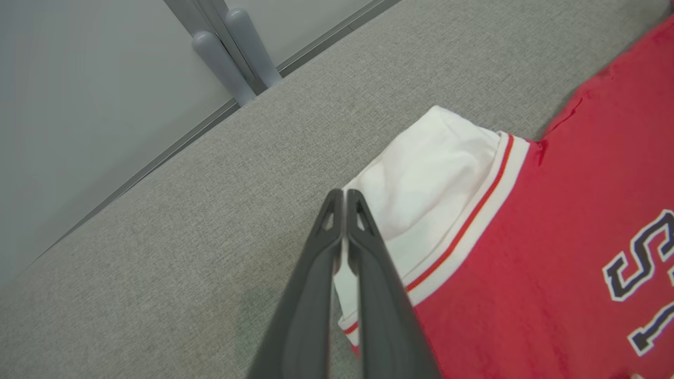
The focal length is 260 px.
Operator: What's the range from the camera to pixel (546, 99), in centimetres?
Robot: 18.3 centimetres
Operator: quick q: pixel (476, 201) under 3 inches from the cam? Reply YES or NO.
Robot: NO
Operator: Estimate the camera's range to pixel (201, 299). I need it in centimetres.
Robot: 16.5 centimetres
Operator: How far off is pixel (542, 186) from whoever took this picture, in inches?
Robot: 6.3 inches
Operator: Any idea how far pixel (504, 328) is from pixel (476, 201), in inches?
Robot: 2.9 inches
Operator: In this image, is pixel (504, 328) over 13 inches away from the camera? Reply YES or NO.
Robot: NO
